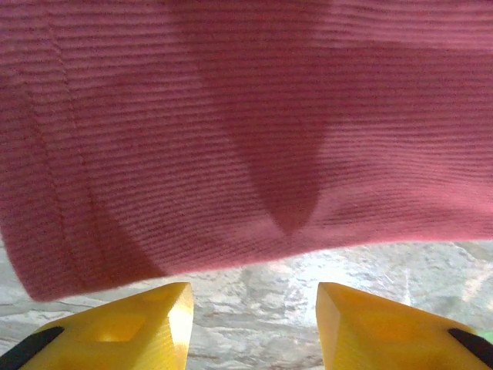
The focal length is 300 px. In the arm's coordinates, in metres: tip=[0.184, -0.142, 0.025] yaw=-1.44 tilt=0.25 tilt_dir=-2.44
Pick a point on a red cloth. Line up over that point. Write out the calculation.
Red cloth: pixel (232, 139)
Spot straight below the gripper: (248, 257)
Offset right in the picture ≈ -0.003 m
Offset up in the picture ≈ 0.051 m
Picture right, in the arm's axes = (cos(yaw), sin(yaw)) = (cos(-1.44), sin(-1.44)) = (0.130, -0.991)
Picture up, in the arm's axes = (-sin(yaw), cos(yaw)) = (0.991, 0.130)
Move = offset right × picture right + offset up × picture up = -0.003 × (0.130, -0.991) + 0.051 × (0.991, 0.130) = (0.050, 0.010) m
Target = tip + move = (0.184, -0.142) + (0.050, 0.010) = (0.234, -0.132) m
Distance to move = √(0.050² + 0.010²) = 0.051 m
Already lined up (within 0.02 m)? 0.051 ≥ 0.02, so no
